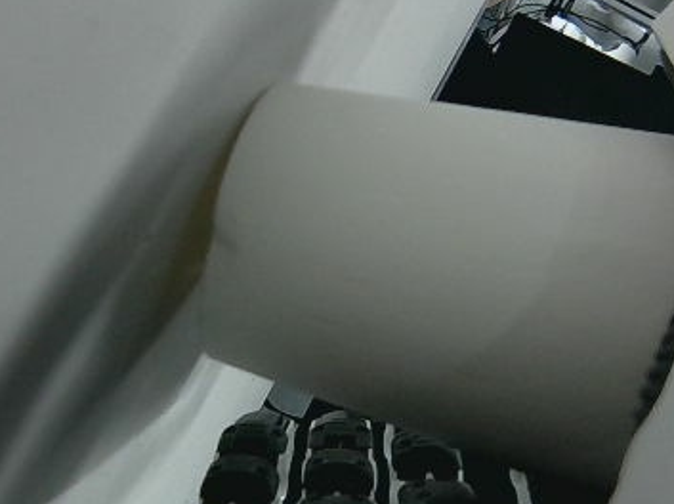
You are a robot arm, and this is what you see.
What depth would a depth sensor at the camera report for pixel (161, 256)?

14.5 cm

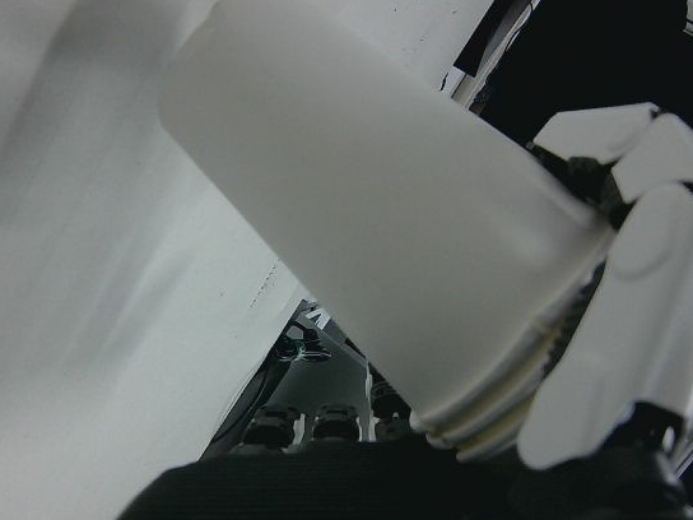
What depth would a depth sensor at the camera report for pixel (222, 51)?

14.6 cm

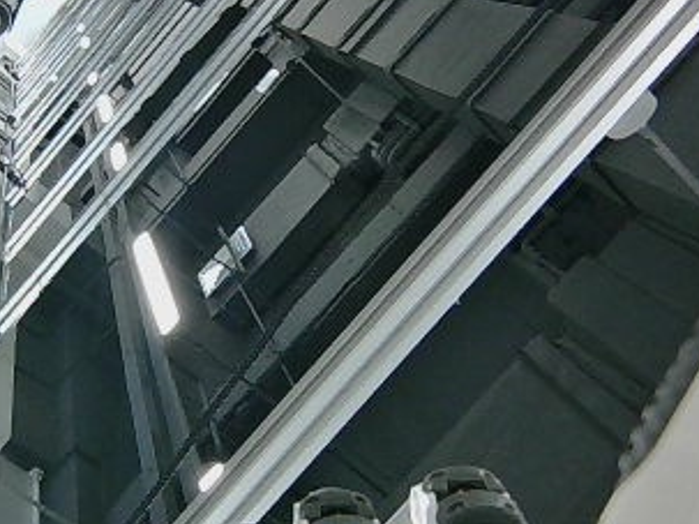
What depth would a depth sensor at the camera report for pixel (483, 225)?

67.5 cm

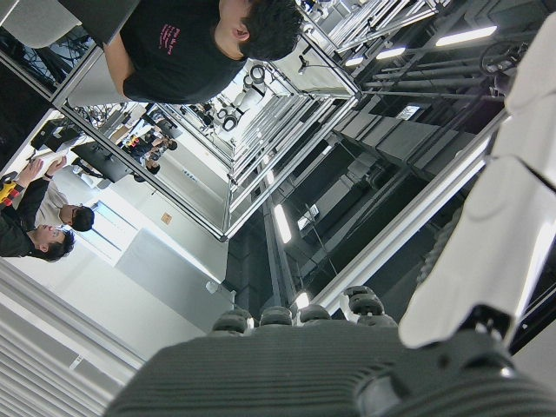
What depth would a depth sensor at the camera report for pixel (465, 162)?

64.7 cm

